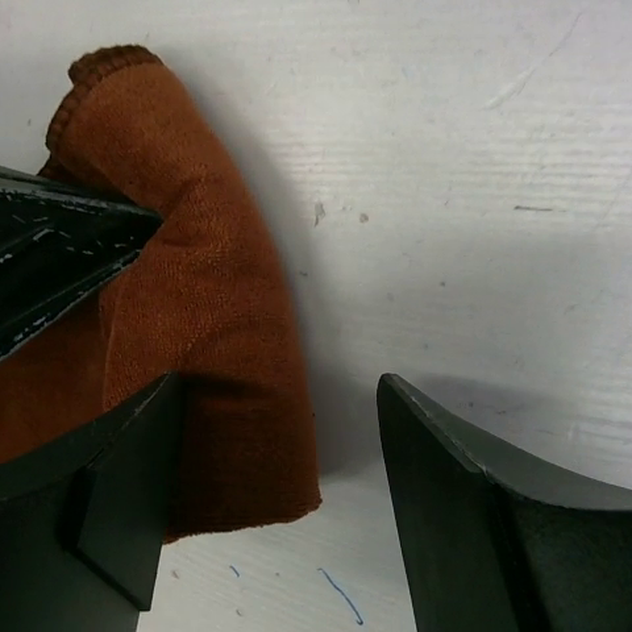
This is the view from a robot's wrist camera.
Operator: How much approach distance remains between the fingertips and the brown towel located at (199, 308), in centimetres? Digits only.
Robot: 1.7
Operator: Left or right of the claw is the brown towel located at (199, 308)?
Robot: left
